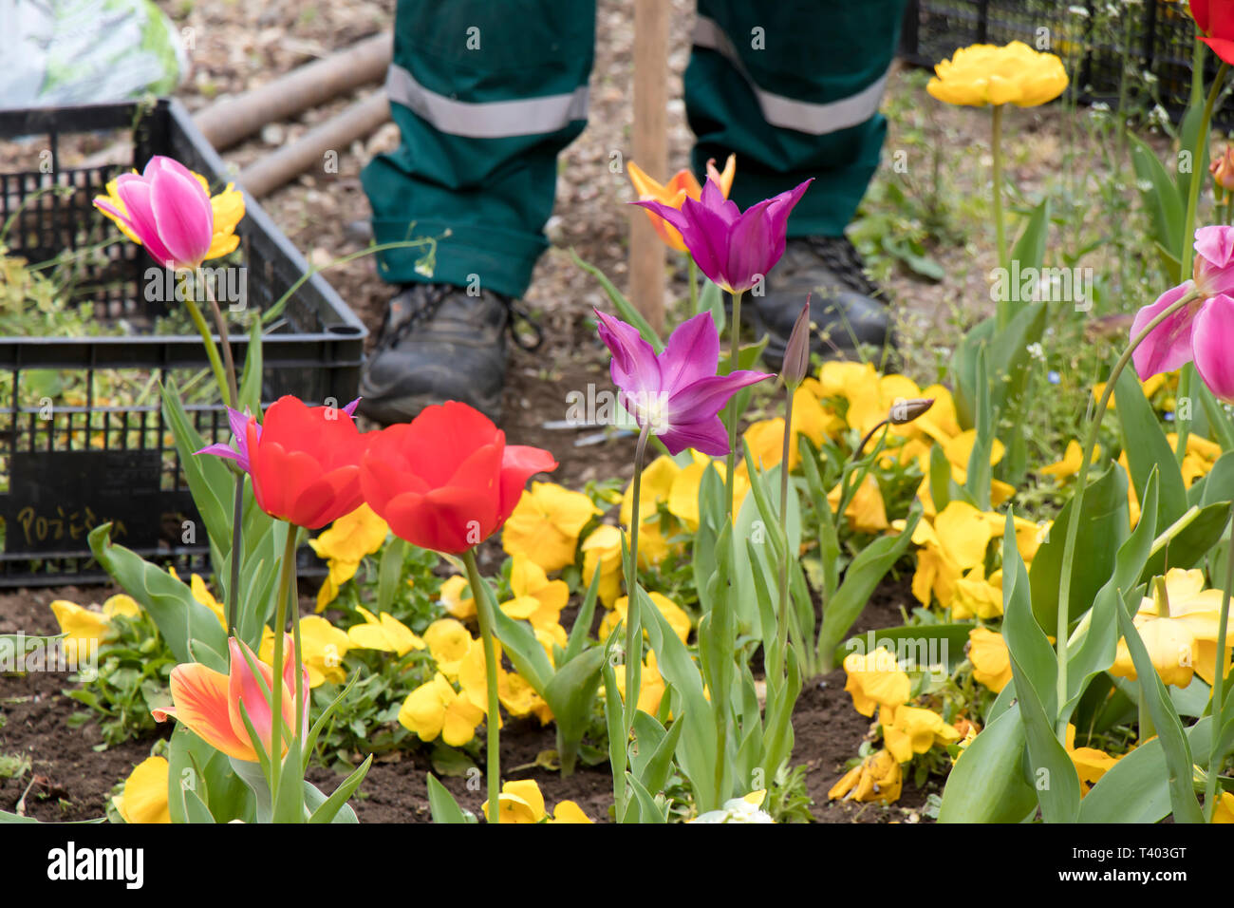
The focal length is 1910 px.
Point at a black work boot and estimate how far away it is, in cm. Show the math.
Location: (437, 352)
Edge pixels: (361, 403), (513, 304)
Size in the image = sqrt((513 - 361)**2 + (403 - 304)**2) = 181 px
True size ~ 16.2 cm
Distance = focal length * true size / size in the image = 1910 * 16.2 / 181 = 171.0 cm
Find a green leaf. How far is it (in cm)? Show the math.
Location: (1164, 727)
Edge pixels: (1124, 611), (1196, 821)
Size in the image = sqrt((1196 - 1124)**2 + (821 - 611)**2) = 222 px
True size ~ 10.1 cm
Distance = focal length * true size / size in the image = 1910 * 10.1 / 222 = 86.9 cm
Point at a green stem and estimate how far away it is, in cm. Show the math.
Location: (1077, 505)
Edge pixels: (1059, 739), (1185, 294)
Size in the image = sqrt((1185 - 1059)**2 + (739 - 294)**2) = 462 px
True size ~ 22.4 cm
Distance = focal length * true size / size in the image = 1910 * 22.4 / 462 = 92.6 cm
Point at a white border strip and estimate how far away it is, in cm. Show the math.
Location: (488, 110)
Edge pixels: (391, 101), (587, 118)
Size in the image = sqrt((587 - 391)**2 + (118 - 101)**2) = 197 px
True size ~ 17.5 cm
Distance = focal length * true size / size in the image = 1910 * 17.5 / 197 = 169.7 cm
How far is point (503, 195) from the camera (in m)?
1.757
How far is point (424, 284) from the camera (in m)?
1.764
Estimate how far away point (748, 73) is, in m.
1.831
